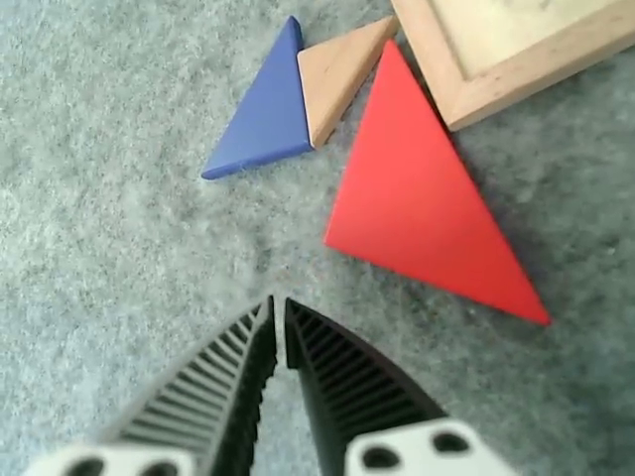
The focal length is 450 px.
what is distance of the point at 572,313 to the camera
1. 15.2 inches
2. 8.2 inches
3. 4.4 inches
3
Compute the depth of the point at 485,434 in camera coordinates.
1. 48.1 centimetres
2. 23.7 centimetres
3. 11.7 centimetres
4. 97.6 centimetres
3
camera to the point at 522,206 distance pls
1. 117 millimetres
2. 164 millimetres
1
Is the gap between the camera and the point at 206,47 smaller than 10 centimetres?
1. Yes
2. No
2
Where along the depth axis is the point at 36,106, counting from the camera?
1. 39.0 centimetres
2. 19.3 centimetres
2
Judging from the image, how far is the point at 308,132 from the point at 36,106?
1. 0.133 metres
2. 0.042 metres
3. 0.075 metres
1
